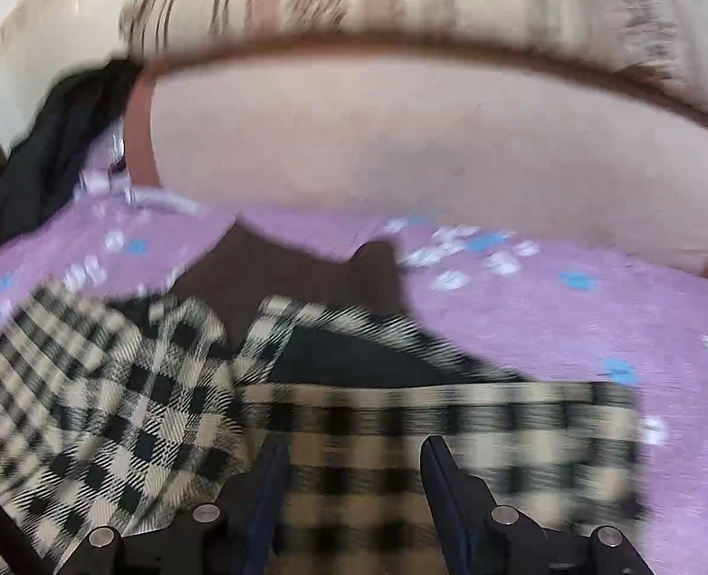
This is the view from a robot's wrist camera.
Input: Is it the spot at x=47, y=319 or the spot at x=636, y=190 that's closer to the camera?
Output: That's the spot at x=47, y=319.
Input: Could you estimate how far the spot at x=567, y=460 is from the camera? Roughly is fine.
Output: The depth is 5 inches.
Input: how far away is the spot at x=567, y=460 from the spot at x=388, y=505
Roughly is fine.
Output: roughly 3 inches
Input: What's the camera's distance to the spot at x=648, y=333? Roughly is fine.
Output: Looks like 8 inches.
Input: How do the spot at x=388, y=505 and the spot at x=375, y=137 compare, which is closer to the camera?
Output: The spot at x=388, y=505 is in front.
Input: How far would I have to move to get from the spot at x=648, y=333 to the spot at x=375, y=137 in a straight line? Roughly is fine.
Output: Looks like 11 inches.
